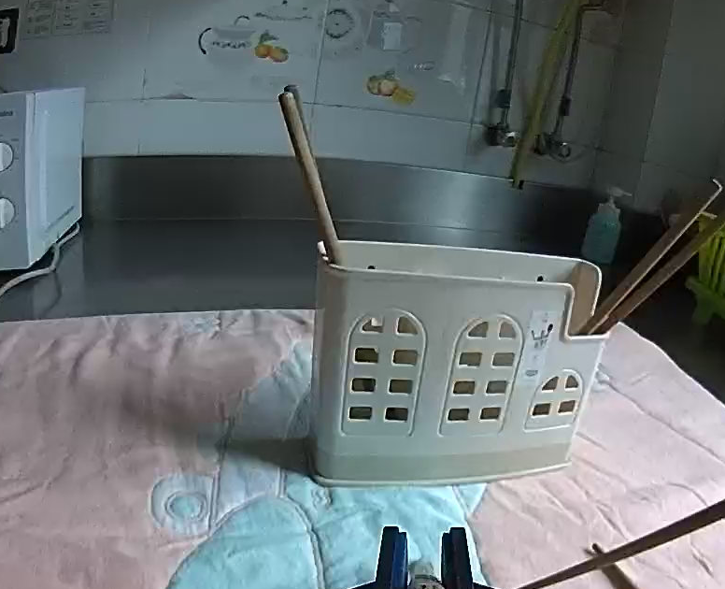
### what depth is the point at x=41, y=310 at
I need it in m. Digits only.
0.593

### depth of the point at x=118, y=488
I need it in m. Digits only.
0.326

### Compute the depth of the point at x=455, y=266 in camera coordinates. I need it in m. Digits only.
0.383

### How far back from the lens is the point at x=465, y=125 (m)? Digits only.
1.167

